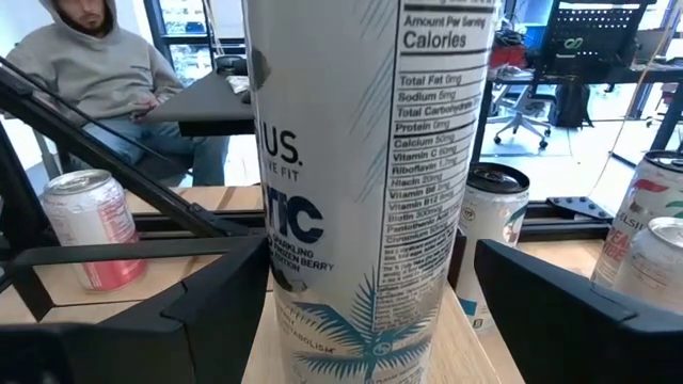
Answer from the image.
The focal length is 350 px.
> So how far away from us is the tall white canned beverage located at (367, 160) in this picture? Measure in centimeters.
The depth is 6.7 cm.
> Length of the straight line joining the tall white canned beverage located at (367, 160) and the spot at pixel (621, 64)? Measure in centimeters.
About 235.4 cm.
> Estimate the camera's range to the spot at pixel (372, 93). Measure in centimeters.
It's roughly 6.2 cm from the lens.
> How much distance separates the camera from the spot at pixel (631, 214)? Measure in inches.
About 12.4 in from the camera.
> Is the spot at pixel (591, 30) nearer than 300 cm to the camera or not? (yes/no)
yes
